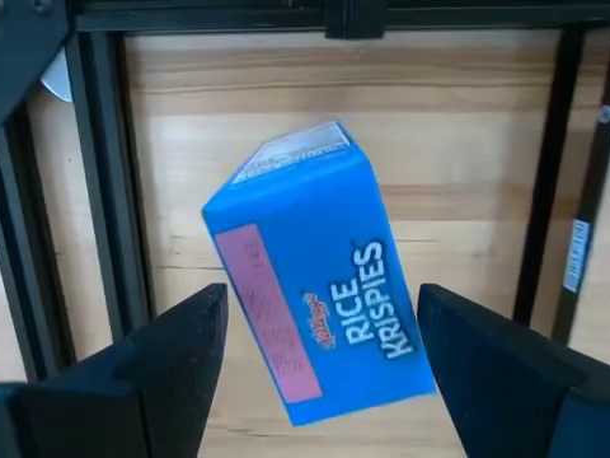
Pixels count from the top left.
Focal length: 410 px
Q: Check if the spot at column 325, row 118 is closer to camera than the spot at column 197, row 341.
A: no
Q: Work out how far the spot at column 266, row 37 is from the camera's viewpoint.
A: around 197 mm
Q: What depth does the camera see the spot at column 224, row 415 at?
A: around 264 mm
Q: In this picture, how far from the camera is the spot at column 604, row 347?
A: around 197 mm
